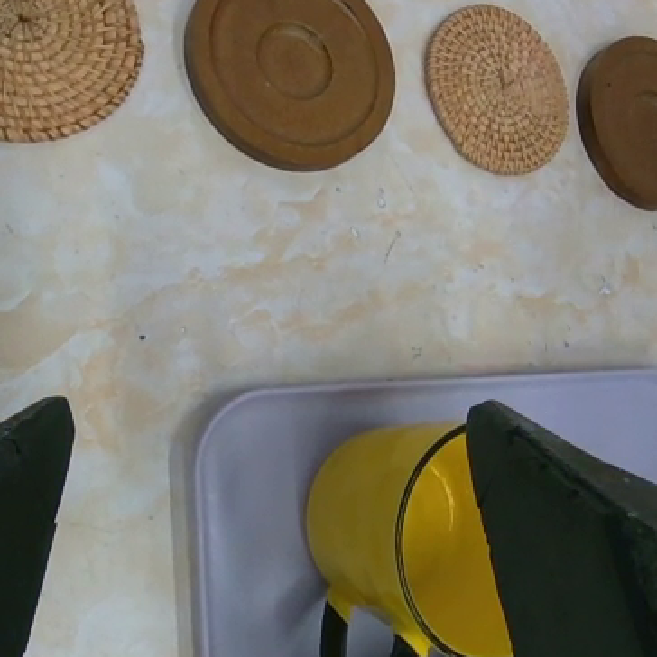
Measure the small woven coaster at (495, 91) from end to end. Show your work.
True size ≈ 9.9 cm
Endpoints: (469, 7), (524, 174)
Size in pixels = √((524 - 469)² + (174 - 7)²) = 176 px
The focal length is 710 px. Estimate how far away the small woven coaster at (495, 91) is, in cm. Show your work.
Depth = focal length × true size / size in pixels = 710 × 9.9 / 176 = 39.9 cm
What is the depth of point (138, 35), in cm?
32.2
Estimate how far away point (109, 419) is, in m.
0.296
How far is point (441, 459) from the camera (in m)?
0.329
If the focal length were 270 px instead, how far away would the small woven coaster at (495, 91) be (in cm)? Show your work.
Depth = focal length × true size / size in pixels = 270 × 9.9 / 176 = 15.2 cm
